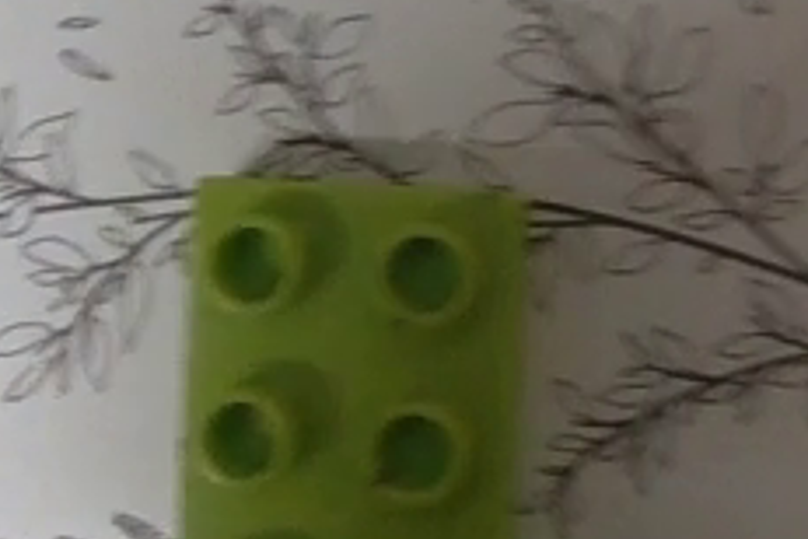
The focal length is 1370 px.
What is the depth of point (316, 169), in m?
0.138
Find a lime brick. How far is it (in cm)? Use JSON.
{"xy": [330, 505], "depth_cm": 12.5}
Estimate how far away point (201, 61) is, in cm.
14.0
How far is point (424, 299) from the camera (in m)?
0.125
